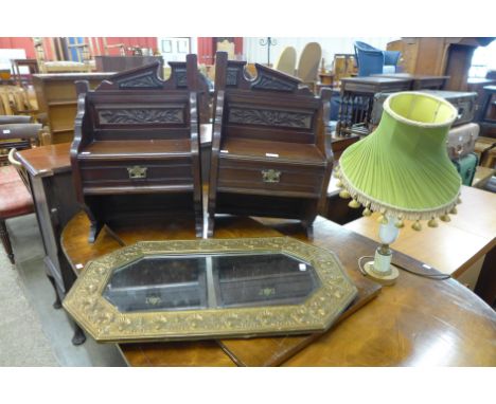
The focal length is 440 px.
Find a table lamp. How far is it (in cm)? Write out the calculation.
Location: (403, 172)
Opposite edges: (375, 278), (422, 94)
Apparent size = √((422 − 375)² + (278 − 94)²) = 190 px
Real size ≈ 47.5 cm
Depth = focal length × real size ÷ apparent size = 440 × 47.5 ÷ 190 = 110.0 cm
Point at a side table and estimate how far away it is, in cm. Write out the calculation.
Location: (54, 210)
Opposite edges: (46, 147), (75, 344)
Apparent size = √((75 − 46)² + (344 − 147)²) = 199 px
Real size ≈ 72.2 cm
Depth = focal length × real size ÷ apparent size = 440 × 72.2 ÷ 199 = 159.6 cm
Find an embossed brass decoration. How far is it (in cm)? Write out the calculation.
Location: (208, 317)
Opposite edges: (64, 300), (354, 286)
Apparent size = √((354 − 64)² + (300 − 286)²) = 290 px
Real size ≈ 73.1 cm
Depth = focal length × real size ÷ apparent size = 440 × 73.1 ÷ 290 = 110.9 cm
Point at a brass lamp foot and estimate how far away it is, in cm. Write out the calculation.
Location: (381, 276)
Opposite edges: (364, 269), (396, 278)
Apparent size = √((396 − 364)² + (278 − 269)²) = 33 px
Real size ≈ 10.2 cm
Depth = focal length × real size ÷ apparent size = 440 × 10.2 ÷ 33 = 136.0 cm
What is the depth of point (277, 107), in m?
1.473
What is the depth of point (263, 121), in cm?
151.0
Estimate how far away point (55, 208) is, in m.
1.573
